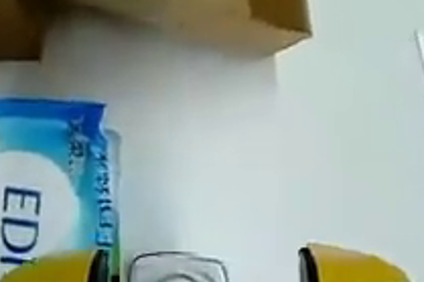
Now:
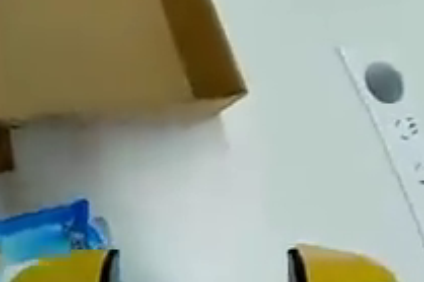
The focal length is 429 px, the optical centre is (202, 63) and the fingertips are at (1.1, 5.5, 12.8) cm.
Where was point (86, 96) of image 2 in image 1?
out of view
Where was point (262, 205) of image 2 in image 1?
[292, 165]
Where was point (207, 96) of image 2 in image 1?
[266, 20]
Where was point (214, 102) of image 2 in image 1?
[271, 33]
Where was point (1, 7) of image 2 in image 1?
out of view
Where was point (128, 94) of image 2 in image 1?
out of view
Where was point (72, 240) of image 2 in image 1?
[73, 142]
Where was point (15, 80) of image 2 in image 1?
out of view
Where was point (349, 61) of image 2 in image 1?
out of view
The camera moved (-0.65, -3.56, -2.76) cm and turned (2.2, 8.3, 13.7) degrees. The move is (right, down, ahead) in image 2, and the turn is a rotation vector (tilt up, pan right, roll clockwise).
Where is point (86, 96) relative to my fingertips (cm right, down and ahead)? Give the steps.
Same point in image 1: out of view, so can't triangulate
Depth ≈ 23.5 cm
Right of the camera ≈ -6.6 cm
Down from the camera ≈ 1.8 cm
Offset = (right, down, depth) - fingertips = (-6.6, 1.8, 23.5) - (1.1, 5.5, 12.8) = (-7.7, -3.7, 10.7) cm
Between the fingers? no
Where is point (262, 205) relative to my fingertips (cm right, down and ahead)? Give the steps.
Same point in image 1: (292, 165)
Lens distortion: too large to triangulate
Depth ≈ 28.1 cm
Right of the camera ≈ 4.1 cm
Down from the camera ≈ 9.8 cm
Offset = (right, down, depth) - fingertips = (4.1, 9.8, 28.1) - (1.1, 5.5, 12.8) = (3.0, 4.3, 15.3) cm
Between the fingers? no
